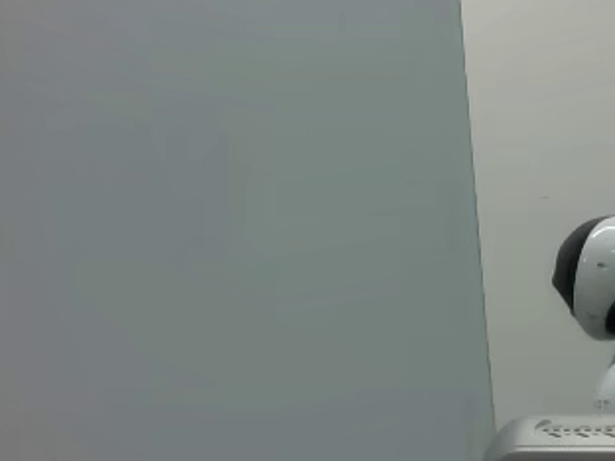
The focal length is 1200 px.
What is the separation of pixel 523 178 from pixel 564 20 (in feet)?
1.20

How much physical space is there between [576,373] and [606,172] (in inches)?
17.24

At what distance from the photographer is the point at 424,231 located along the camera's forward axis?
2.448ft

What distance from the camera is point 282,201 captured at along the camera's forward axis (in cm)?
76.0

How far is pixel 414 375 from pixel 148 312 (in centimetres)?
17.3

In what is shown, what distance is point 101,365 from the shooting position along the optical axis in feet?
2.51

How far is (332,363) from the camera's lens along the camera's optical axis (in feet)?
2.44

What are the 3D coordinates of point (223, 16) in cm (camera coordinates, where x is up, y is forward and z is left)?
(13.9, 78.0, 5.5)

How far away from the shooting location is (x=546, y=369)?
2575 millimetres

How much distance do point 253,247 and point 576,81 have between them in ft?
6.68

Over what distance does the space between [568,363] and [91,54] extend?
6.388 ft

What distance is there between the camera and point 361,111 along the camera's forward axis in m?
0.76

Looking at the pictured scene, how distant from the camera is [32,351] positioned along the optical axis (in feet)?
2.54

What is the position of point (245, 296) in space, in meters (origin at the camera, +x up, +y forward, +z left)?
(-0.042, 0.757, 0.039)

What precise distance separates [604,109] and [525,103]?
16.8 cm

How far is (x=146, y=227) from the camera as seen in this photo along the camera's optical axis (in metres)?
0.77

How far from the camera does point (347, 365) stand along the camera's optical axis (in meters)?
0.74

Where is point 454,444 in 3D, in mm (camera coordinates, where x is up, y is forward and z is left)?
(-130, 732, -89)
